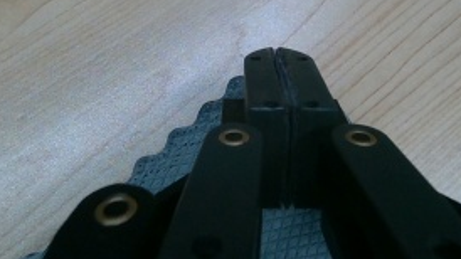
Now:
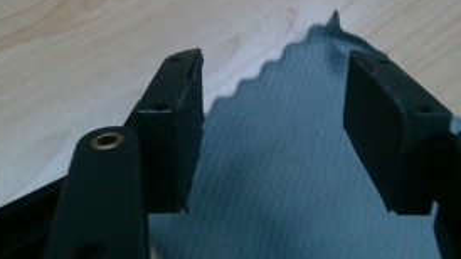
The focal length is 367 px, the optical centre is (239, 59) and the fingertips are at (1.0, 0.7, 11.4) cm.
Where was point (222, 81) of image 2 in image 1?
[147, 135]
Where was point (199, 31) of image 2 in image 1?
[116, 65]
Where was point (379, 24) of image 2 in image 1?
[348, 40]
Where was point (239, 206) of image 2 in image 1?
out of view
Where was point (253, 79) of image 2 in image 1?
[187, 128]
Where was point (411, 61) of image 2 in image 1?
[388, 88]
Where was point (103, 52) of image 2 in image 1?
out of view
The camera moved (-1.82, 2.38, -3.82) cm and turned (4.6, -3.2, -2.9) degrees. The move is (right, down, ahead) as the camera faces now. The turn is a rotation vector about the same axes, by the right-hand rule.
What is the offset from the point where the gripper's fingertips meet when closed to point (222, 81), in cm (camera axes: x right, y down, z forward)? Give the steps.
Match in image 1: (147, 135)
Lens distortion: small
With the camera's turn undone = (147, 135) rotated by (-4.6, 3.2, 2.9) degrees = (162, 161)
Parallax in y = 161 - 81 = 80 px
Pixels from centre = 161 - 59 = 102 px
Depth = (focal length * move down - pixels from centre * move ahead) / parallax = (367 * 2.38 - 102 * (-3.82)) / 80 = (873.46 - (-389.64)) / 80 = 1263.1 / 80 = 15.8 cm
Right of the camera = (x - centre x) * depth / focal length = (222 - 239) * 15.8 / 367 = -0.7 cm
Down from the camera = (y - centre y) * depth / focal length = (81 - 59) * 15.8 / 367 = 0.9 cm
Offset = (right, down, depth) - fingertips = (-0.7, 0.9, 15.8) - (1.0, 0.7, 11.4) = (-1.7, 0.2, 4.4) cm
Between the fingers? no
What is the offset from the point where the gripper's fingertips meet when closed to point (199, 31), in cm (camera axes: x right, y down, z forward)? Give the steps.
Match in image 1: (116, 65)
Lens distortion: small
With the camera's turn undone = (116, 65) rotated by (-4.6, 3.2, 2.9) degrees = (137, 89)
Parallax in x = 137 - 199 = -62 px
Pixels from centre = 137 - 239 = -102 px
Depth = (focal length * move right - pixels from centre * move ahead) / parallax = (367 * (-1.82) - (-102) * (-3.82)) / (-62) = (-667.94 - 389.64) / (-62) = -1057.58 / (-62) = 17.1 cm
Right of the camera = (x - centre x) * depth / focal length = (199 - 239) * 17.1 / 367 = -1.9 cm
Down from the camera = (y - centre y) * depth / focal length = (31 - 59) * 17.1 / 367 = -1.3 cm
Offset = (right, down, depth) - fingertips = (-1.9, -1.3, 17.1) - (1.0, 0.7, 11.4) = (-2.9, -2.0, 5.7) cm
Between the fingers? no
